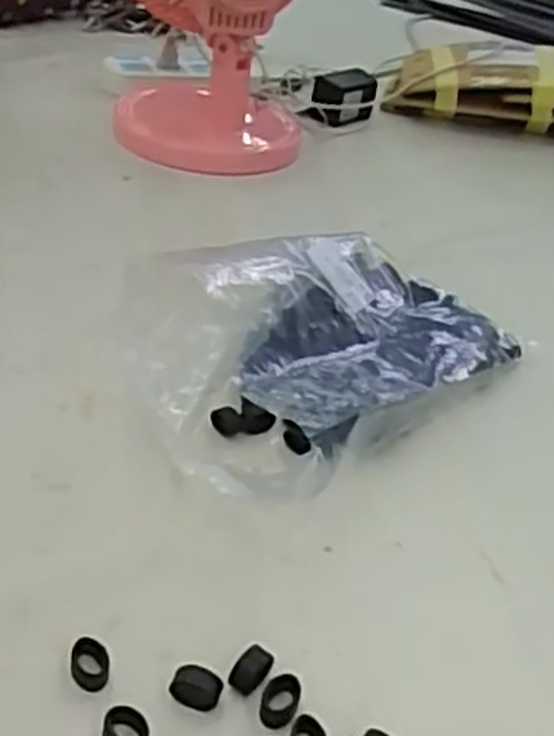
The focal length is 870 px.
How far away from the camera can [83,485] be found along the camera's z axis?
45.6cm

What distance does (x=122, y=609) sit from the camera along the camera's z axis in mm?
400

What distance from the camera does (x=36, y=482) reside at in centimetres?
45.8

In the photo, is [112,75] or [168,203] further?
[112,75]

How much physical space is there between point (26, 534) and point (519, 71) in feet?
2.612

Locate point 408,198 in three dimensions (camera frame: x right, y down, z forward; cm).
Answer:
(13.2, -16.9, 86.5)

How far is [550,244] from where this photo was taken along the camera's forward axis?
796 mm

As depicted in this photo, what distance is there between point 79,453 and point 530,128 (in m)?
0.758

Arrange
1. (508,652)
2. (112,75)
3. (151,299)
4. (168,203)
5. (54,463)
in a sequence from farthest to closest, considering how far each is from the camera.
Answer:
(112,75)
(168,203)
(151,299)
(54,463)
(508,652)

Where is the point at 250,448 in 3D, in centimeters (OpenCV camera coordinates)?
(-1.5, 4.6, 50.8)

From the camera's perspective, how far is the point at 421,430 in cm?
53.8

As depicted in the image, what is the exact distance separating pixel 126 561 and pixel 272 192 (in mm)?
480

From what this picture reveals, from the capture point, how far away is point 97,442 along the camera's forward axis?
0.483 m

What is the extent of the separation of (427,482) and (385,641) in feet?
0.385

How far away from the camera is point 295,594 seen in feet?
1.380

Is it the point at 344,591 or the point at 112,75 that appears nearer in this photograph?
the point at 344,591

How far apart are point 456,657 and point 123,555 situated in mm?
161

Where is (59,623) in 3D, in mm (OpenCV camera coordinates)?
(-95, 110, 388)

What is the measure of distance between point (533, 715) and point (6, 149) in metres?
0.647

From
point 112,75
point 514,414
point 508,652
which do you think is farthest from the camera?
point 112,75

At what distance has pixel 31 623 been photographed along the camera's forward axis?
38.7 cm

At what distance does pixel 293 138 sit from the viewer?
881 mm

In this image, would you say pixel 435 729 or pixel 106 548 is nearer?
pixel 435 729
